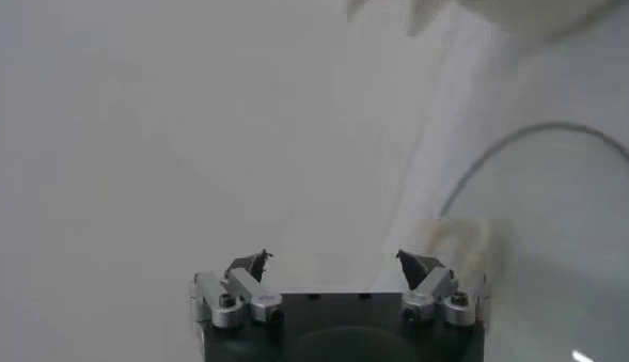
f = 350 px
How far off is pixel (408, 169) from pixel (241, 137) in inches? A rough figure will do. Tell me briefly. Just about 11 inches.
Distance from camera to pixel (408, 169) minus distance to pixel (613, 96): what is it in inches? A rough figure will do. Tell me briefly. That's about 15 inches.
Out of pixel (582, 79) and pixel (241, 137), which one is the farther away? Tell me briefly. pixel (241, 137)
